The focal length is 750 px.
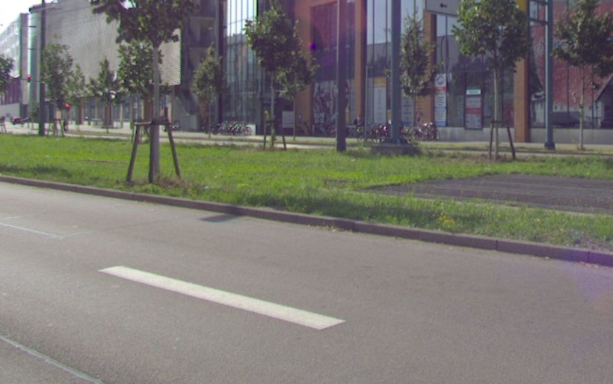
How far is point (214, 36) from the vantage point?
244 feet

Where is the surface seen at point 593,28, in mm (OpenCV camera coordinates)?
(13370, -7327, 33091)

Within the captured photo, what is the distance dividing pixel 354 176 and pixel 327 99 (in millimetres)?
40598

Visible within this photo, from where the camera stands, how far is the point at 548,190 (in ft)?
50.3

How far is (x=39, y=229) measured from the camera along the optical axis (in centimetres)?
1012

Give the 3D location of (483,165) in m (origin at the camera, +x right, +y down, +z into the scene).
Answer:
(5.44, -0.78, 22.57)

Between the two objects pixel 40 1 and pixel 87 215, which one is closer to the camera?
pixel 87 215

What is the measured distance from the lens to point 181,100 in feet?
250

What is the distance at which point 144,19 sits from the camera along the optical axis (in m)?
14.6

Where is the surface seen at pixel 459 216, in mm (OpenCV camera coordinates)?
(2056, 321, 9956)

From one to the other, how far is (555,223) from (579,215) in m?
1.42

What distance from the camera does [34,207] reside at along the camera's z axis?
1219cm

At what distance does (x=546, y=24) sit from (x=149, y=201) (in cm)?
2694

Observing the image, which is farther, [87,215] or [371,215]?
[87,215]

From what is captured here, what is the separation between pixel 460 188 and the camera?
1600 cm

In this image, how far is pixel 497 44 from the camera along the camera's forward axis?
897 inches

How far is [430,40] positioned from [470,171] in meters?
29.5

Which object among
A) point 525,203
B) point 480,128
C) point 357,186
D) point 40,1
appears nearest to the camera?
point 525,203

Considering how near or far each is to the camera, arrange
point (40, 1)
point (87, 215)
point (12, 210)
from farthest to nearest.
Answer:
point (40, 1) → point (12, 210) → point (87, 215)

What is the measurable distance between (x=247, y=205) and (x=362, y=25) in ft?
150

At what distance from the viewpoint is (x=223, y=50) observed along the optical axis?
6882 cm

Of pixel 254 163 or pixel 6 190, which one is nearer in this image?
pixel 6 190

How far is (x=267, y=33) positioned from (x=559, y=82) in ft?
63.6
